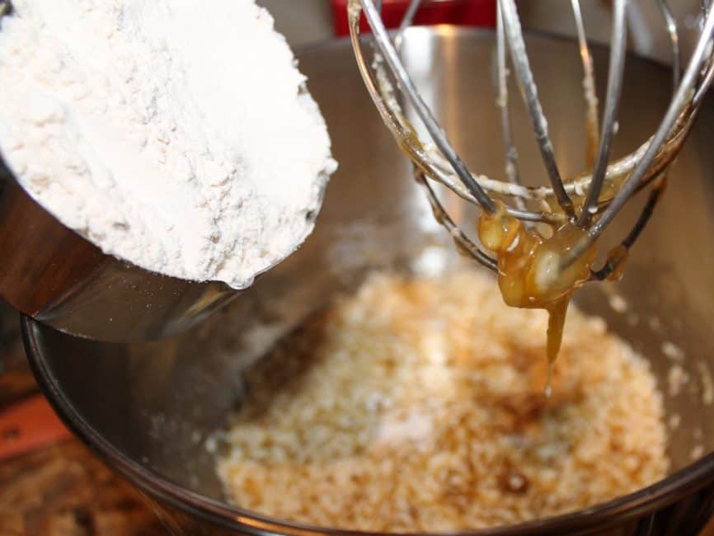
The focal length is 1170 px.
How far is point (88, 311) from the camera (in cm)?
29.6
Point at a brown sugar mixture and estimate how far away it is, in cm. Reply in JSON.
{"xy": [441, 415], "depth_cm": 41.4}
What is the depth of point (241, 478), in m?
0.397
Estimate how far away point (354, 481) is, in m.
0.392
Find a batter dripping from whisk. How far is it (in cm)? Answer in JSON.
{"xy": [537, 270], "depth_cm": 29.3}
